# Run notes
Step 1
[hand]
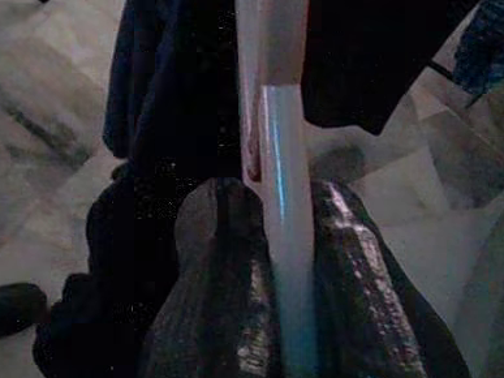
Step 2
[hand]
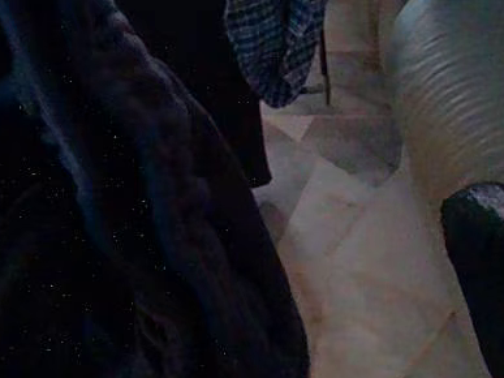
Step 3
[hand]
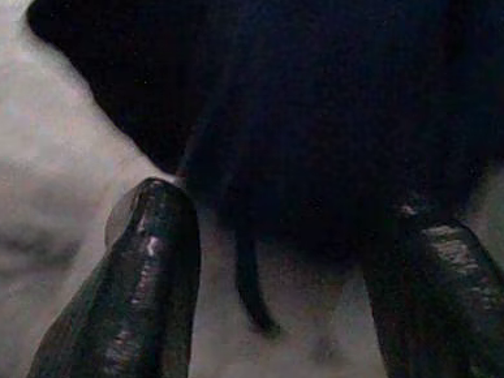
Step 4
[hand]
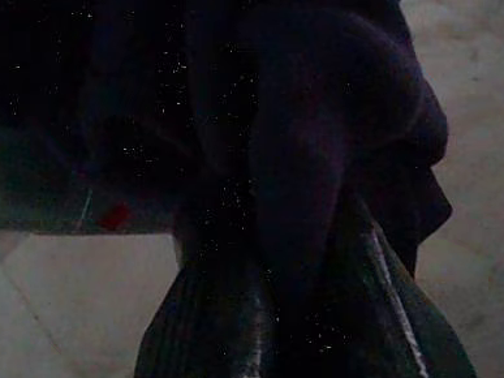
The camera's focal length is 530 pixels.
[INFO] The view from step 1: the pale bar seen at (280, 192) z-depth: 7 cm
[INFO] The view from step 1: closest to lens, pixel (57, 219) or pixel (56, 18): pixel (57, 219)
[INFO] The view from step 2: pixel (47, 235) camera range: 7 cm
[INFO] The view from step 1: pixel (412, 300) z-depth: 6 cm
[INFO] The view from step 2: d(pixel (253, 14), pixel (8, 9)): 62 cm
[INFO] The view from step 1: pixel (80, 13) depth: 101 cm
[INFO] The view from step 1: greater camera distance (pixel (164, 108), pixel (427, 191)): pixel (427, 191)
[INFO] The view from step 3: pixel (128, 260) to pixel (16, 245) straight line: 85 cm
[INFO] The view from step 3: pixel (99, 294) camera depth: 7 cm
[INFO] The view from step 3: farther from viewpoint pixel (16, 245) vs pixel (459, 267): pixel (16, 245)
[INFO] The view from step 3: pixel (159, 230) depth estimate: 8 cm
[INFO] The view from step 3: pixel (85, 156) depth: 93 cm
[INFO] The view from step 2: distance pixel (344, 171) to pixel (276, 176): 14 cm
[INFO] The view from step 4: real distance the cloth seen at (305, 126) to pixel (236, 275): 2 cm
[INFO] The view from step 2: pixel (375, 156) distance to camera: 112 cm
